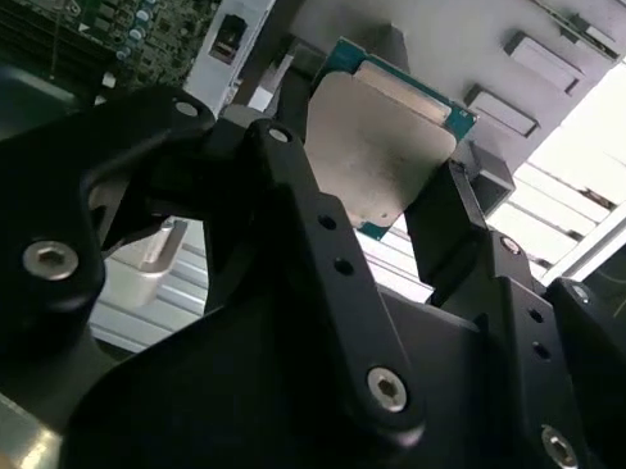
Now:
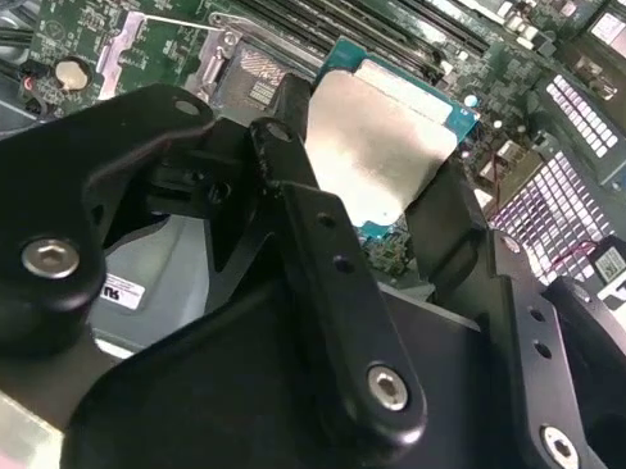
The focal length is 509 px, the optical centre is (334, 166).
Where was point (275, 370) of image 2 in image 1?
on the gripper
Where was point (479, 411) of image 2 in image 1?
on the gripper
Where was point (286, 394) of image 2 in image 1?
on the gripper
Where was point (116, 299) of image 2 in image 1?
out of view
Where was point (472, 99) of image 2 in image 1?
out of view
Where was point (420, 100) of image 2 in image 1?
moved
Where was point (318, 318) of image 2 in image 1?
on the gripper
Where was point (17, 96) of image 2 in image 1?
out of view
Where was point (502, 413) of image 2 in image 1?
on the gripper
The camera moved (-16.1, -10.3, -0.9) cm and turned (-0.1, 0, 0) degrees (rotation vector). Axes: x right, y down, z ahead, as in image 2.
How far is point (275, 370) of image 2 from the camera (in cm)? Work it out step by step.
Match in image 1: it moves with the camera, so can't triangulate
Depth by eye ≈ 6.7 cm
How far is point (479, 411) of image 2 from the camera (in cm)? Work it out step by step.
Match in image 1: it moves with the camera, so can't triangulate
Depth by eye ≈ 7.4 cm
